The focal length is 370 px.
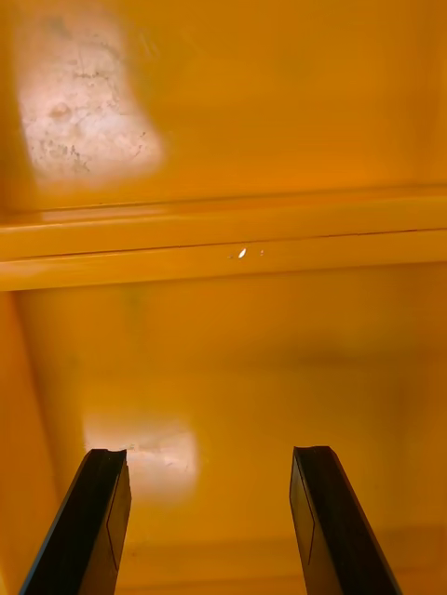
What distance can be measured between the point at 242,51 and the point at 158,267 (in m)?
0.137

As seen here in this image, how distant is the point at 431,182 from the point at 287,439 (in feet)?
0.651

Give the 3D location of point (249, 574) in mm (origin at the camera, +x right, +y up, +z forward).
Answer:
(28, -235, 298)

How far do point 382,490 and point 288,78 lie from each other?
0.299m

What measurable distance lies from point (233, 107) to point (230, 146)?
2.2 cm

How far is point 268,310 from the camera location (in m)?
0.242

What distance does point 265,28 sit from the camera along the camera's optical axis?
0.668 ft

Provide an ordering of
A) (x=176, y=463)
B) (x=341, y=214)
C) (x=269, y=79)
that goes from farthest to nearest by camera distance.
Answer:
(x=176, y=463), (x=269, y=79), (x=341, y=214)

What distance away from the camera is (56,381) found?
0.254 m

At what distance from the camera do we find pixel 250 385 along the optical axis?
256 mm

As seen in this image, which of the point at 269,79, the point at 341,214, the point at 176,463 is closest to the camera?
the point at 341,214

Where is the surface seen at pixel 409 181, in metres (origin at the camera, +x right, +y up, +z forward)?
(0.120, 0.066, 0.224)

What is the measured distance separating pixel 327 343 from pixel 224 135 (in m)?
0.150

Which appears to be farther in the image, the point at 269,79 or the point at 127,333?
the point at 127,333

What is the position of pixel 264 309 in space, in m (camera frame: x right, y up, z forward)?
(0.033, -0.014, 0.242)

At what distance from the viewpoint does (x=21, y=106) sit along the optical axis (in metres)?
0.212

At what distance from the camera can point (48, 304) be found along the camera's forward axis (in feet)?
0.786

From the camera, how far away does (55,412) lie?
10.21 inches

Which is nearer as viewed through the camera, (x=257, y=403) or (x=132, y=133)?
(x=132, y=133)

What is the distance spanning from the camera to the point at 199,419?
10.31 inches

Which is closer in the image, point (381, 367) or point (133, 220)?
point (133, 220)

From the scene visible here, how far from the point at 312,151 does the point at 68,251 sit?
15.2cm

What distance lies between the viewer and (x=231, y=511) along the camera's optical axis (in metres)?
0.282
